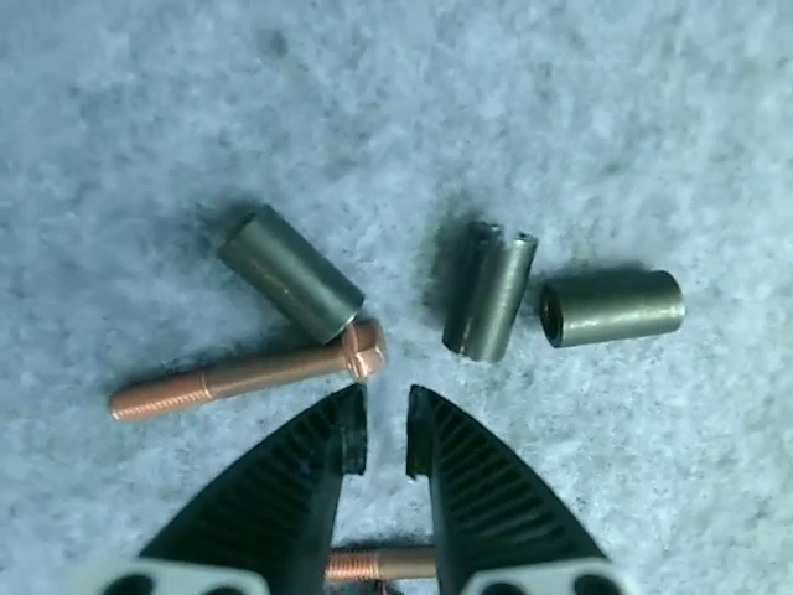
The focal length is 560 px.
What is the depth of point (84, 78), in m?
0.126
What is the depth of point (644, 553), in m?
0.198
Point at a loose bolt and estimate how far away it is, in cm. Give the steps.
Position in the image: (248, 372)
Edges: (116, 418), (384, 341)
Size in the image = √((384 - 116)² + (418 - 341)²) = 279 px
Real size ≈ 7.4 cm
Depth = focal length × real size / size in the image = 560 × 7.4 / 279 = 14.9 cm
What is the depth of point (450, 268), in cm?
15.3
